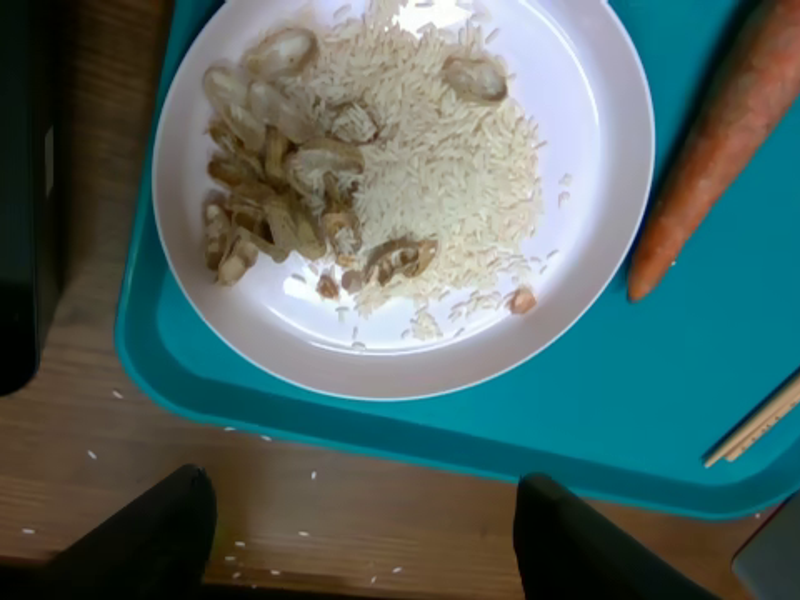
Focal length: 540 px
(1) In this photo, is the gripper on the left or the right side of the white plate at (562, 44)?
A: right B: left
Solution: B
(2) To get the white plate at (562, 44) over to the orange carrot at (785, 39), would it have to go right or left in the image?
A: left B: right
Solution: B
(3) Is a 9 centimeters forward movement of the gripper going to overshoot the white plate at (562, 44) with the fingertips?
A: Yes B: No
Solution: B
